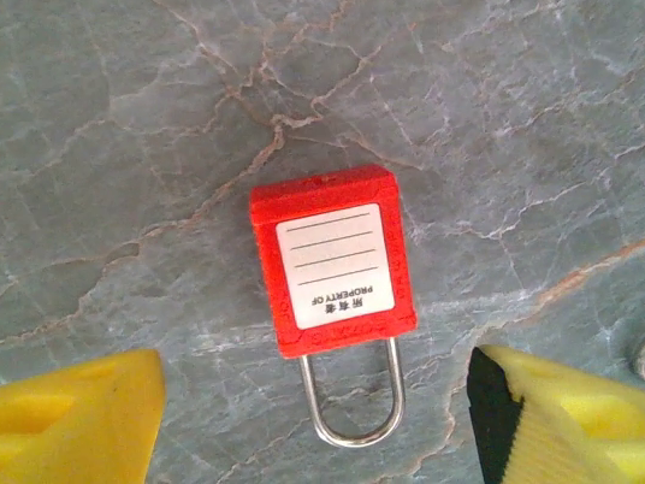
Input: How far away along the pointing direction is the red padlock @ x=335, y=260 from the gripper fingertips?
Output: 0.035 m
